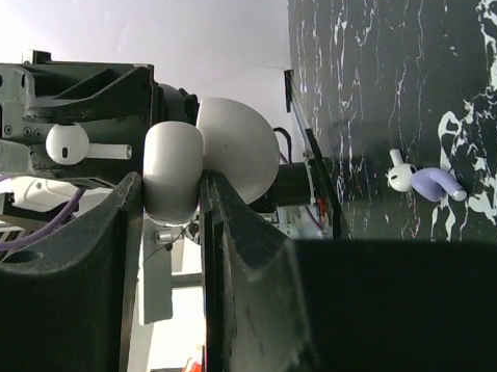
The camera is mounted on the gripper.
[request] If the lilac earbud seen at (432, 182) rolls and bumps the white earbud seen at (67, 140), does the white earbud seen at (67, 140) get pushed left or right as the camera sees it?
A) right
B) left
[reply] B)
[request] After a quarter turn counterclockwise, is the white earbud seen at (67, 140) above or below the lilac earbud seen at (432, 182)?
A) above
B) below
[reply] B)
